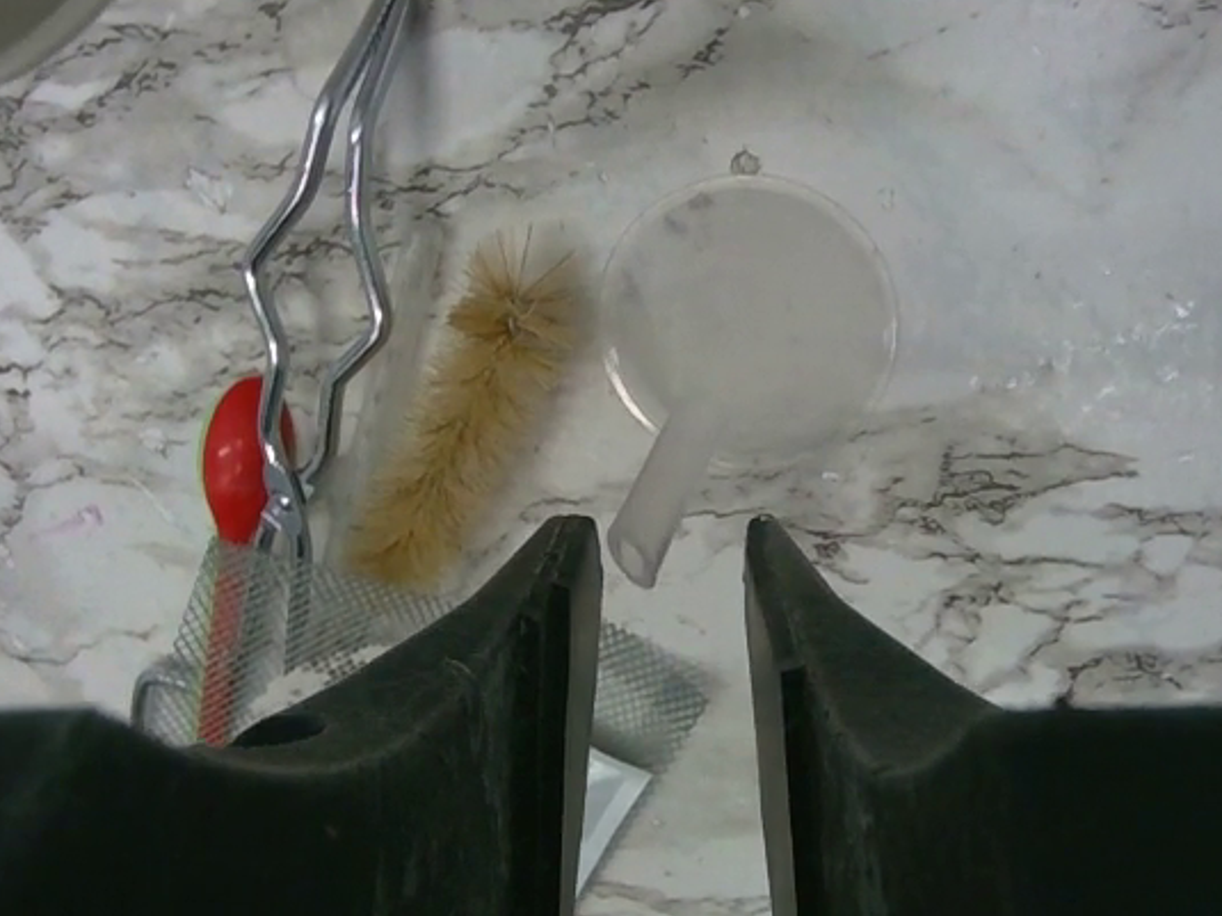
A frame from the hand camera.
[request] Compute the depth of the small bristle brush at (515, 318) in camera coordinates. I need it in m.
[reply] 0.201 metres.
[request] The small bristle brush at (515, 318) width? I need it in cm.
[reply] 2.7 centimetres.
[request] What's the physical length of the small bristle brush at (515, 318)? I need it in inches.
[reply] 3.3 inches.
